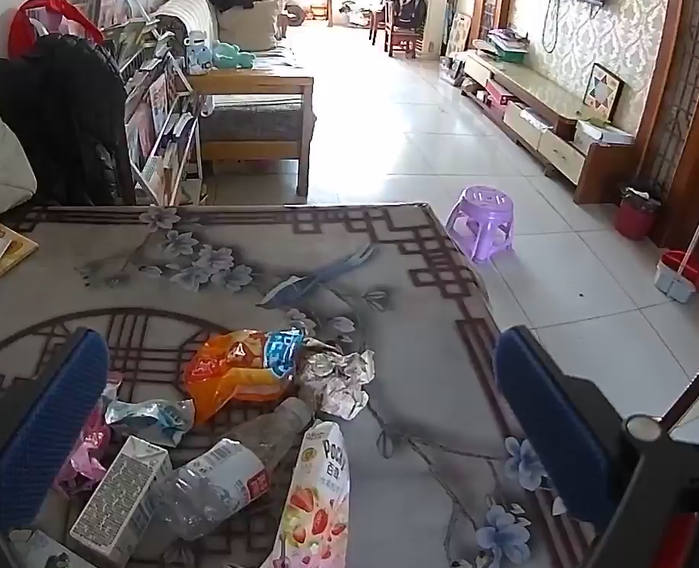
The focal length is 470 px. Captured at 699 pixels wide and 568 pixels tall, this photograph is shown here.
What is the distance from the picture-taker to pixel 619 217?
222.0cm

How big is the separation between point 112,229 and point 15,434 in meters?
0.677

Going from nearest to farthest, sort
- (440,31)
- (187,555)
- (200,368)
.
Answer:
(187,555) → (200,368) → (440,31)

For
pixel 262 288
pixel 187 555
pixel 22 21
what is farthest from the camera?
pixel 22 21

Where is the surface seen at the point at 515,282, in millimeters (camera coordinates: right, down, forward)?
(682, 14, 1870)

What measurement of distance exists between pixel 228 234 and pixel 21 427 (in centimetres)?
63.7

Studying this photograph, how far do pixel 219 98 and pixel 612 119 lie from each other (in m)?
2.302

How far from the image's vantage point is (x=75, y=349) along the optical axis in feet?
0.299

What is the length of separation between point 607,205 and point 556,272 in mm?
869

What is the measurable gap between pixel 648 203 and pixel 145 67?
7.703 feet

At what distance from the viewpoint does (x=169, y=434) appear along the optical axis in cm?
41.6

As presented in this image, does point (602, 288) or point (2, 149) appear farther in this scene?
point (602, 288)

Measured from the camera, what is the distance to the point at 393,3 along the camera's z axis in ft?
14.104

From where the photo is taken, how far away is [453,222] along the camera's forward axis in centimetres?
201.6

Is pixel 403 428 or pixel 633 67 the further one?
pixel 633 67

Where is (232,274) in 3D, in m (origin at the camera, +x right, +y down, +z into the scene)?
(-0.155, -0.011, 0.620)

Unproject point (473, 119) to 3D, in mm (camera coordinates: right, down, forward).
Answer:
(950, -1190, 3291)

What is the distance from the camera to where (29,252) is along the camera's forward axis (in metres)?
0.584

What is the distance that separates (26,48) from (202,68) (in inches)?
42.32

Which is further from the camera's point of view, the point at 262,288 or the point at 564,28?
the point at 564,28

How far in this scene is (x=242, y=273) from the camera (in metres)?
0.625

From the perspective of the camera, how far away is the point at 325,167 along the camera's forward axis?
2441 mm

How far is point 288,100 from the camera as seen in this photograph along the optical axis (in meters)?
2.065
